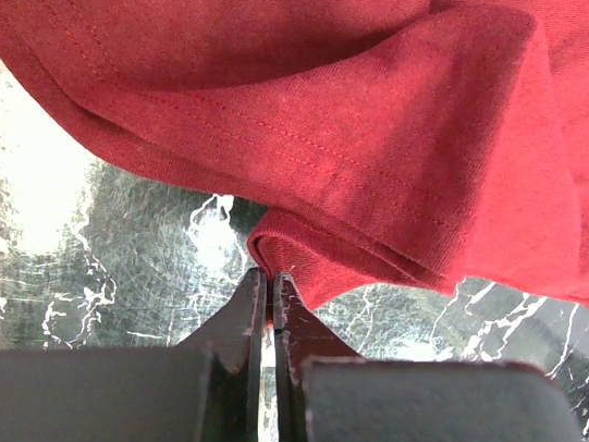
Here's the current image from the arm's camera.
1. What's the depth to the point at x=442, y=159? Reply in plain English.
About 13.6 centimeters.
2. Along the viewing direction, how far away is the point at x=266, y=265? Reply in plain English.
Looks like 16.3 centimeters.
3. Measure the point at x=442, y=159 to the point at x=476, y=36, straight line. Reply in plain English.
Close to 3.9 centimeters.
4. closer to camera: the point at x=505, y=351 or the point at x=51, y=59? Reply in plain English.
Going with the point at x=51, y=59.
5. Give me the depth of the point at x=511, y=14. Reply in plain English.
Roughly 13.3 centimeters from the viewpoint.
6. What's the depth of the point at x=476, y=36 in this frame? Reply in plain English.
I'd say 13.3 centimeters.
